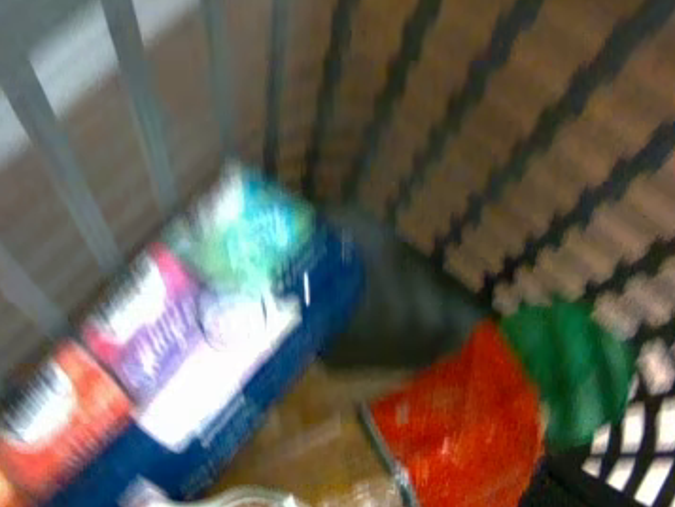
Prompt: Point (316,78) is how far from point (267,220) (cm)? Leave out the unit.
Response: 7.8

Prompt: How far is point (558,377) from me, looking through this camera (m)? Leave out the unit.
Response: 0.294

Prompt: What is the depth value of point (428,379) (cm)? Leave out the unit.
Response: 28.3

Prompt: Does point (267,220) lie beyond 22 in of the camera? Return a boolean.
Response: false

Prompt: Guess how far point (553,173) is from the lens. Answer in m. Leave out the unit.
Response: 0.278

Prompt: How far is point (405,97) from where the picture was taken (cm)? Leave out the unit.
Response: 30.0

